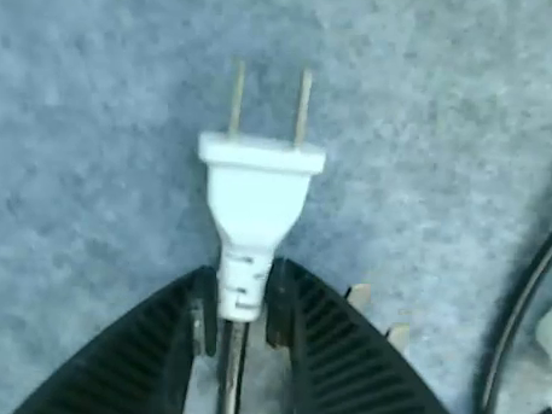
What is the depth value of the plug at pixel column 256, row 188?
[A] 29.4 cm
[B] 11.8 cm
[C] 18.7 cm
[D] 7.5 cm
[B]
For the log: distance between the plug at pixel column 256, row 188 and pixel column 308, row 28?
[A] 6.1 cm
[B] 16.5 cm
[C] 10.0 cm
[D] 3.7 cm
[D]
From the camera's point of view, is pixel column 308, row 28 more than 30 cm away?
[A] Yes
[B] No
[B]
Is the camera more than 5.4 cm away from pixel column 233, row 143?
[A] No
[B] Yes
[B]
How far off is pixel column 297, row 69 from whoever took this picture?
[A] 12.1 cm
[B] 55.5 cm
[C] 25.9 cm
[A]
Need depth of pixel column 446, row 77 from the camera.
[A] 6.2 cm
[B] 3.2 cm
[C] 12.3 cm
[C]
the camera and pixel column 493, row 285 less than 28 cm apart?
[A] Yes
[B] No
[A]
